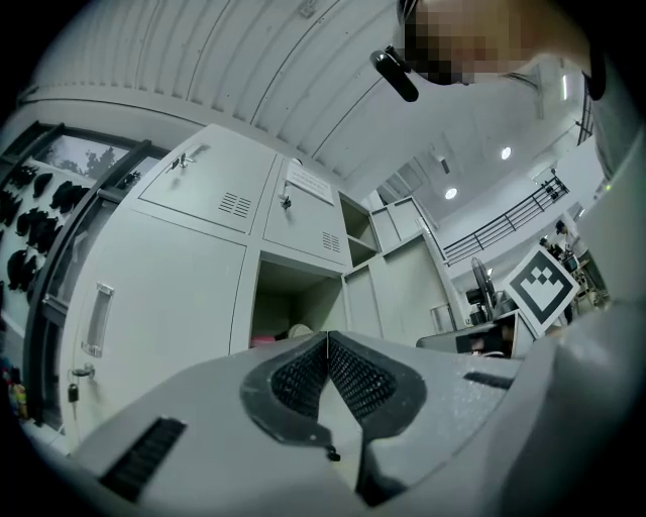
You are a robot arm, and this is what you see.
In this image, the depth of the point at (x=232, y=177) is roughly 35.9cm.
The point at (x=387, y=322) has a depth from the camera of 29.9cm.
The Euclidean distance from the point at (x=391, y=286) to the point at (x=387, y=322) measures 8.0cm.
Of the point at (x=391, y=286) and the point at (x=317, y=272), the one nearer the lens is the point at (x=391, y=286).
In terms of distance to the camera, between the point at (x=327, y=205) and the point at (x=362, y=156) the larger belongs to the point at (x=362, y=156).
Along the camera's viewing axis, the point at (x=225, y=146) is 38.9cm out.
